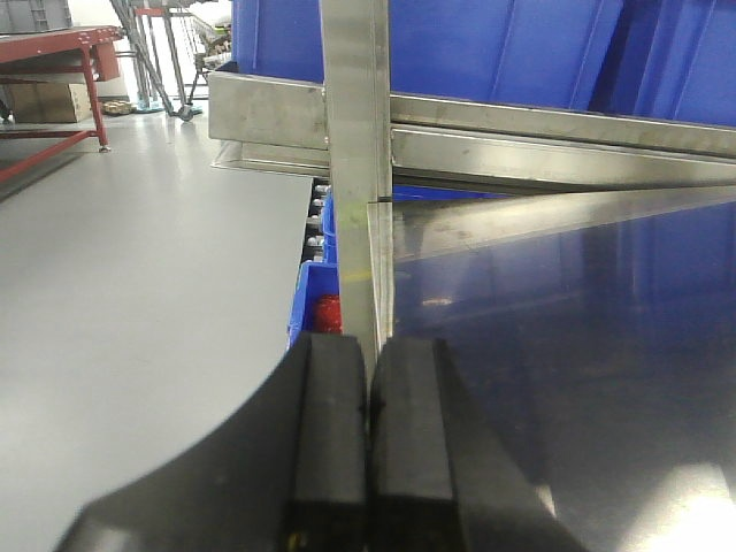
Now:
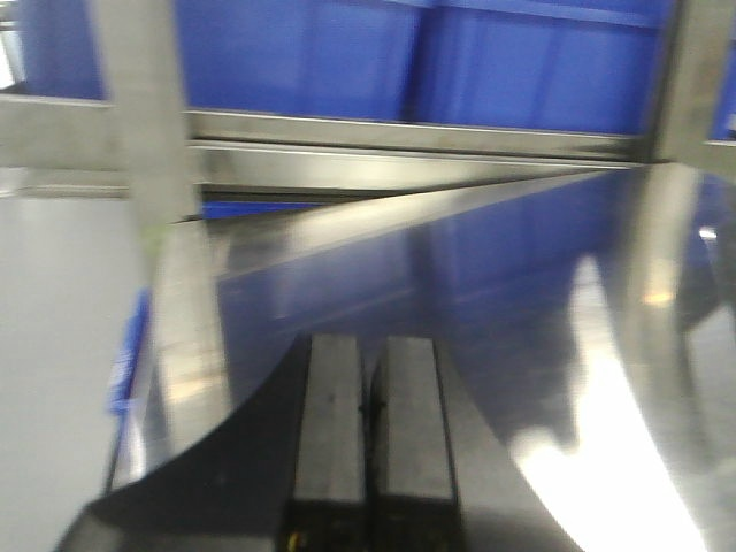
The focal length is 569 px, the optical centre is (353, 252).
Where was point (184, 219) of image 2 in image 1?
[381, 199]
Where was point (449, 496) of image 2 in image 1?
on the gripper
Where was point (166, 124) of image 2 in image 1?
[371, 106]
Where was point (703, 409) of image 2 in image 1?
out of view
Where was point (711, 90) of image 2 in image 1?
out of view
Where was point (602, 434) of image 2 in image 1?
out of view
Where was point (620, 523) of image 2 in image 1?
out of view
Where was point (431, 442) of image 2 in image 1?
moved
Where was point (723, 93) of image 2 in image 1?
out of view
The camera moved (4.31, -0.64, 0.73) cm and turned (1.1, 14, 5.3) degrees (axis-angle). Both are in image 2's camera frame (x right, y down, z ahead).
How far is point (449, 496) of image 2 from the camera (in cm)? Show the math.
Match in image 1: it moves with the camera, so can't triangulate
Estimated depth: about 7.4 cm
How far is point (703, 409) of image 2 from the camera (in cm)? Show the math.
Match in image 1: out of view, so can't triangulate
Estimated depth: about 32.7 cm
